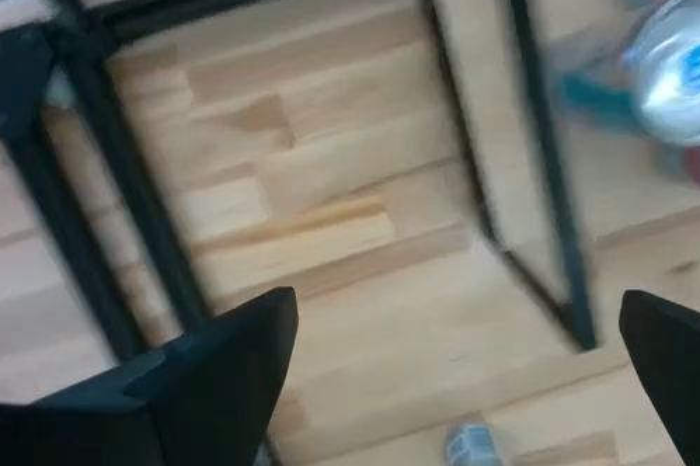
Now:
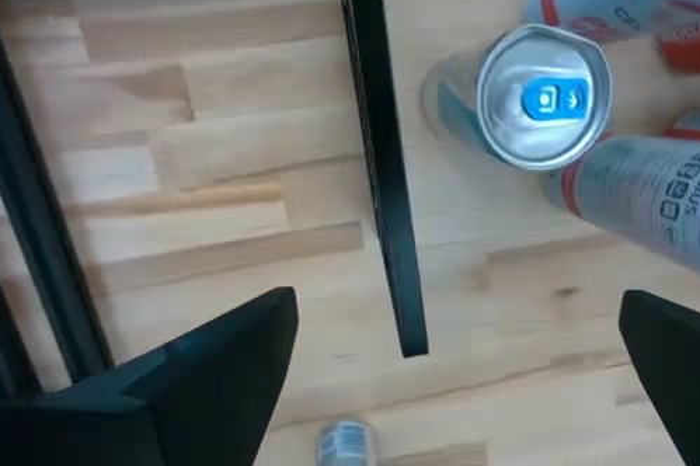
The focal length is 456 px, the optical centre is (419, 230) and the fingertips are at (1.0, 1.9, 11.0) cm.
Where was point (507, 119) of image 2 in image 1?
[664, 94]
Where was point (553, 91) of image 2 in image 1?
out of view
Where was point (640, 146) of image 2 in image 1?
out of view
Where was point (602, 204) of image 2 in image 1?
out of view
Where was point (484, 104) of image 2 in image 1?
[637, 82]
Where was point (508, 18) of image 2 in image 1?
out of view
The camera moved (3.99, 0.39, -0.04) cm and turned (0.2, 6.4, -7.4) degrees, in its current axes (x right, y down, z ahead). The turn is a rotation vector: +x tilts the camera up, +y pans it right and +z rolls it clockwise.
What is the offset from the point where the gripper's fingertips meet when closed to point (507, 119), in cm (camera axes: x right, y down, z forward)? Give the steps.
In image 1: (664, 94)
Lens distortion: small
Without the rotation = (664, 94) rotated by (-0.2, -6.4, 7.4) degrees = (616, 131)
Disparity in x = 616 - 507 = 109 px
Pixels from centre = 616 - 419 = 197 px
Depth = (focal length * move right - pixels from centre * move ahead) / disparity = (456 * 3.99 - 197 * (-0.04)) / 109 = (1819.44 - (-7.88)) / 109 = 1827.32 / 109 = 16.8 cm
Right of the camera = (x - centre x) * depth / focal length = (507 - 419) * 16.8 / 456 = 3.2 cm
Down from the camera = (y - centre y) * depth / focal length = (119 - 230) * 16.8 / 456 = -4.1 cm
From the fingertips = (right, down, depth) - fingertips = (3.2, -4.1, 16.8) - (1.0, 1.9, 11.0) = (2.2, -6.0, 5.8) cm
Between the fingers? no
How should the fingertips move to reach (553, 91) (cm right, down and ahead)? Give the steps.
In image 1: out of view, so can't triangulate
Depth by eye ~ 16.0 cm
Right of the camera = (x - centre x) * depth / focal length = (553 - 419) * 16.0 / 456 = 4.7 cm
Down from the camera = (y - centre y) * depth / focal length = (91 - 230) * 16.0 / 456 = -4.9 cm
From the fingertips = (right, down, depth) - fingertips = (4.7, -4.9, 16.0) - (1.0, 1.9, 11.0) = (3.7, -6.8, 5.0) cm
Between the fingers? no
